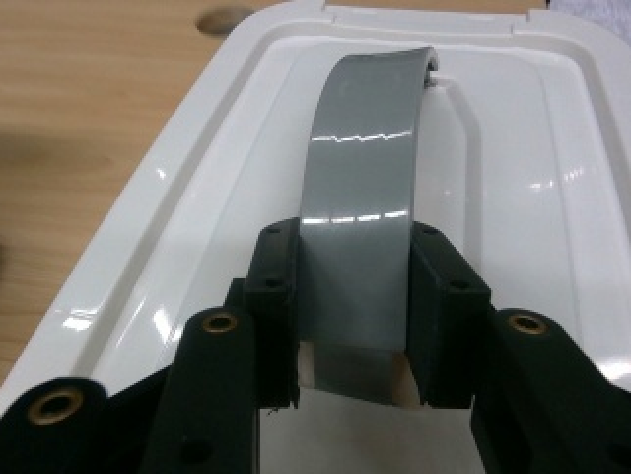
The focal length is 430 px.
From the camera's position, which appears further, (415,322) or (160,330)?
(160,330)

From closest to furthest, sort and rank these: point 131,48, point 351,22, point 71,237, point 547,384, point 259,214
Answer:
point 547,384 → point 259,214 → point 71,237 → point 351,22 → point 131,48

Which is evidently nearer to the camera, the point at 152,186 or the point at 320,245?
the point at 320,245

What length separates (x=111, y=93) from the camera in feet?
0.94

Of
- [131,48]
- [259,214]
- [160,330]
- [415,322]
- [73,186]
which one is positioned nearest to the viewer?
[415,322]

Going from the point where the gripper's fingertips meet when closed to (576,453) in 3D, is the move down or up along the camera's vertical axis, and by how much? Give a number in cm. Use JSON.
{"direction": "down", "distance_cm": 1.8}

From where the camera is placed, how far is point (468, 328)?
0.255 feet

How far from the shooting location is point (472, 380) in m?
0.08

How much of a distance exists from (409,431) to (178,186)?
5.49 inches

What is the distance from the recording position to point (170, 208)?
7.52 inches

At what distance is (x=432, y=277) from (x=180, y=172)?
0.15 m

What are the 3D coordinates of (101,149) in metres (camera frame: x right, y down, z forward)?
(-0.130, -0.053, 0.255)

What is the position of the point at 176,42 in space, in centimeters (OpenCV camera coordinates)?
(-10.7, -14.9, 32.4)

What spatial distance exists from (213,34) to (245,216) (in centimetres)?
21.3

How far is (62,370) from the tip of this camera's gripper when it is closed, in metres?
0.10

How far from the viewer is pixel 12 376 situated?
132 mm

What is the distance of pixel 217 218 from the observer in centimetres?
19.0

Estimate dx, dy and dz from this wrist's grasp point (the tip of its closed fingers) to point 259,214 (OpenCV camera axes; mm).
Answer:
(-31, -17, 77)

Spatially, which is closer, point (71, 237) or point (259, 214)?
point (259, 214)

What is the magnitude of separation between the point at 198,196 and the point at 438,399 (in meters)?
0.15

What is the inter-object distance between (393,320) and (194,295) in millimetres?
96

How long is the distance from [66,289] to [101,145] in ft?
0.42

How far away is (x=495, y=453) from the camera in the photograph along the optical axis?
6.9cm

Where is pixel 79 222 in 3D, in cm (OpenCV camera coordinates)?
(-12.4, -0.8, 22.2)

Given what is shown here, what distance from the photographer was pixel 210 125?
0.22m

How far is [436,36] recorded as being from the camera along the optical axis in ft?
0.86

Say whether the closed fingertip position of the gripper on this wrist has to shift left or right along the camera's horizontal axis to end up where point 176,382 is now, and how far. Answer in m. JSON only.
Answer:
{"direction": "left", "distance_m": 0.025}
